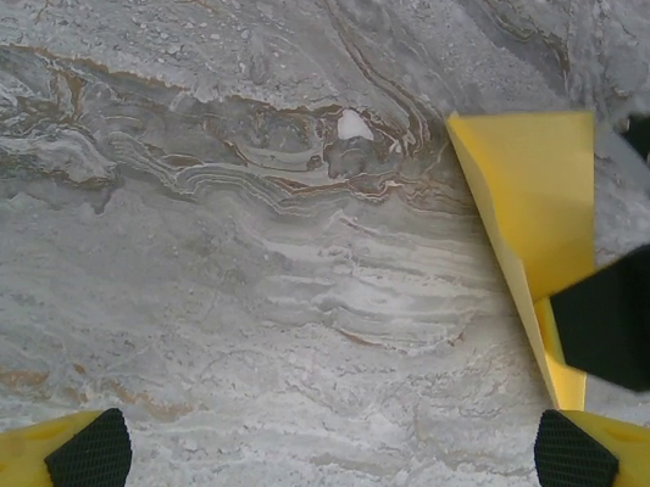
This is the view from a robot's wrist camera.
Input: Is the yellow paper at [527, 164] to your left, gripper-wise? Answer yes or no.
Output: No
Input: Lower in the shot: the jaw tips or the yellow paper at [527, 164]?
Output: The jaw tips
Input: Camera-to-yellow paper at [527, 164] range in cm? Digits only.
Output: 29.0
